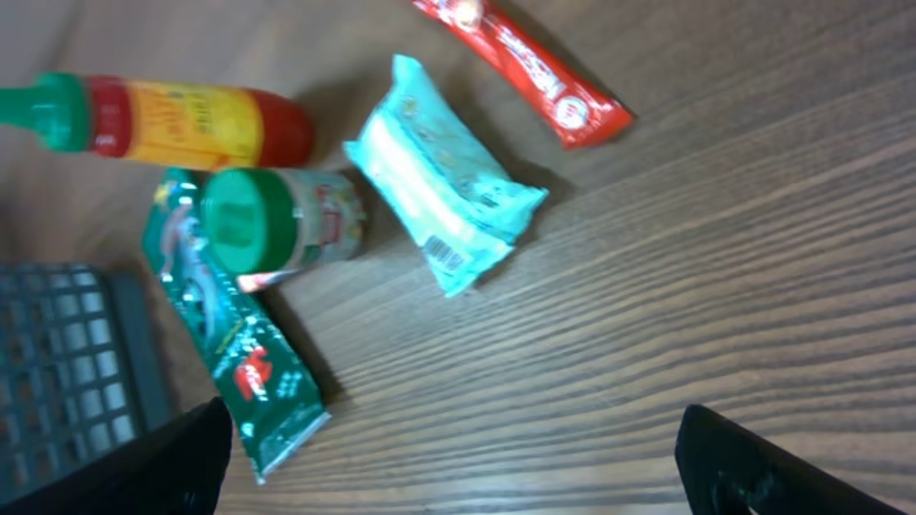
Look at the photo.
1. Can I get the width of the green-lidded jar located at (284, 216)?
roughly 6.0 centimeters
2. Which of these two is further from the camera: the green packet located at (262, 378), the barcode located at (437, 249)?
the green packet
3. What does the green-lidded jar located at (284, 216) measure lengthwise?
roughly 10.0 centimeters
